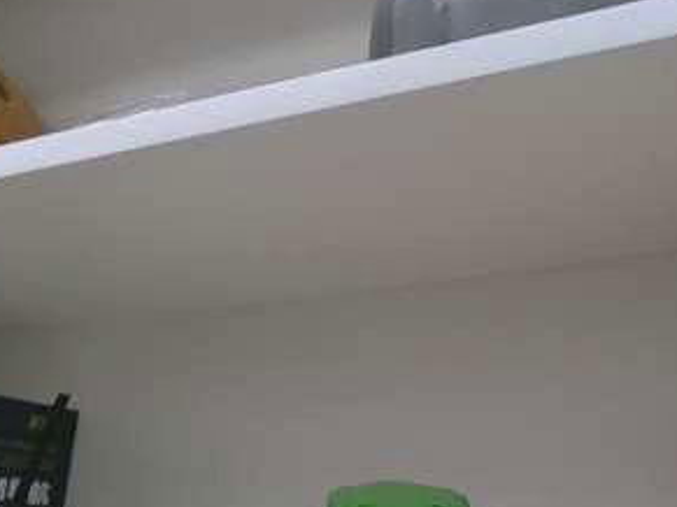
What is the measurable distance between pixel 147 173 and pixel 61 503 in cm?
33.3

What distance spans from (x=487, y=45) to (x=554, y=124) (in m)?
0.055

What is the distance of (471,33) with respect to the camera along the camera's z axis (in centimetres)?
43.3

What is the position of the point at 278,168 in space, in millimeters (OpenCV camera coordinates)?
(-29, -40, 446)

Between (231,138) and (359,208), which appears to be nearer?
(231,138)

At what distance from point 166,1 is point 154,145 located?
40.2cm

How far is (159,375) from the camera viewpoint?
0.674m

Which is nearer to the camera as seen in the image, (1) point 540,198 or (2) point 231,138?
(2) point 231,138

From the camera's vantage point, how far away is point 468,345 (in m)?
0.582

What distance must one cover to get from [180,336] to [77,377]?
0.096 m

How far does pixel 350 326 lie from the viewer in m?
0.621

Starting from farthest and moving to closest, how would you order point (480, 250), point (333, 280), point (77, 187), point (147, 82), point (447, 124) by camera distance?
point (147, 82)
point (333, 280)
point (480, 250)
point (77, 187)
point (447, 124)

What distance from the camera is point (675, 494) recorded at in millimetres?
503

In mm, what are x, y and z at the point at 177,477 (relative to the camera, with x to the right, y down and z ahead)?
(-114, 160, 641)

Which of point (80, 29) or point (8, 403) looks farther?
point (80, 29)

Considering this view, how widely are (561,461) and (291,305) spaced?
0.218 m

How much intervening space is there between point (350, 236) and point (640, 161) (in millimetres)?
169

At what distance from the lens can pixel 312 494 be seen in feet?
1.954

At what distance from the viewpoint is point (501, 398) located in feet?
1.845

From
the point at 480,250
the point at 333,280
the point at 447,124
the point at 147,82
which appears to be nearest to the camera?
the point at 447,124

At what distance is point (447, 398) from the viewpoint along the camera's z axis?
1.893 feet

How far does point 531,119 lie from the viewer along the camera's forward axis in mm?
398

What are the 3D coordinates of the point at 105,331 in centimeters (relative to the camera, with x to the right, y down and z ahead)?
(-17.9, 6.1, 70.7)
